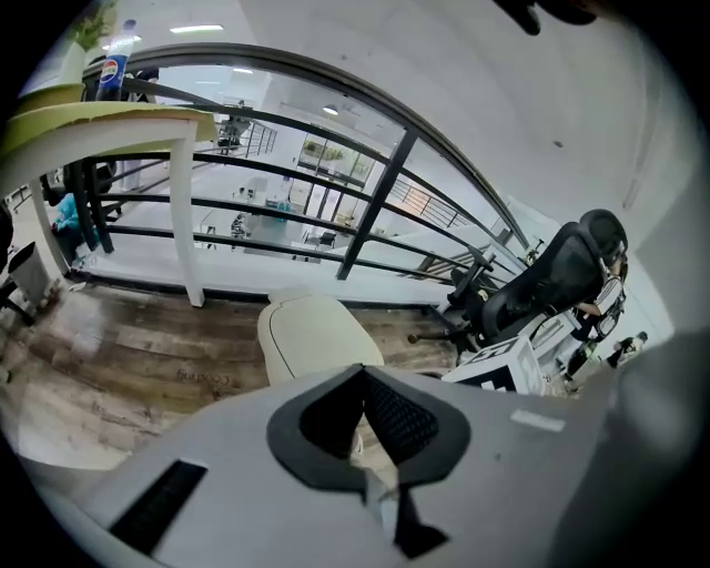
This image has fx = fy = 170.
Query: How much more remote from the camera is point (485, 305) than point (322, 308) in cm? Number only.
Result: 27.1
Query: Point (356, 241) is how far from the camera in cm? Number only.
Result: 84.3
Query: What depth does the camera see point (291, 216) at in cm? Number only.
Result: 67.2
